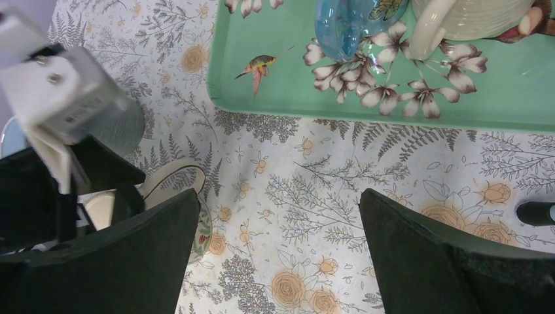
Measured at the fingertips, my distance to the tray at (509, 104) is 23.7 cm.
Right now, the light blue mug at (351, 19) is 18.8 cm from the gripper tips.
Relative to my fingers, the handle at (429, 34) is on my right.
